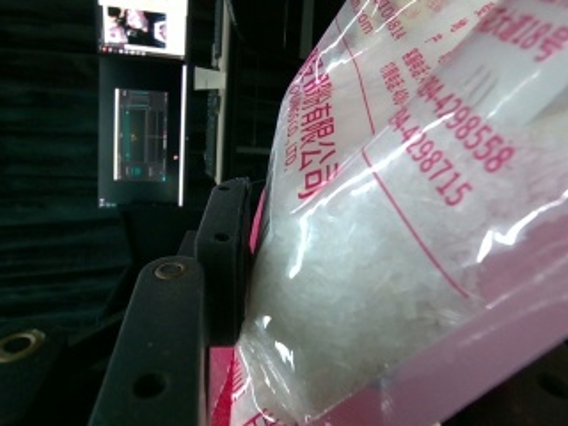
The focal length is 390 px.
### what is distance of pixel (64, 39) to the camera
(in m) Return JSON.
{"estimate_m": 1.84}

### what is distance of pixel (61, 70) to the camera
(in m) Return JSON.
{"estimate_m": 1.85}

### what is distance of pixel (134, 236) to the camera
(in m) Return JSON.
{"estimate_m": 1.79}

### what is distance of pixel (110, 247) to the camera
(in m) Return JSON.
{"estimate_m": 2.01}

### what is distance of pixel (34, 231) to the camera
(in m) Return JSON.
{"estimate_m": 1.94}

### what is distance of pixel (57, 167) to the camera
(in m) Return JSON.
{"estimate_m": 1.92}

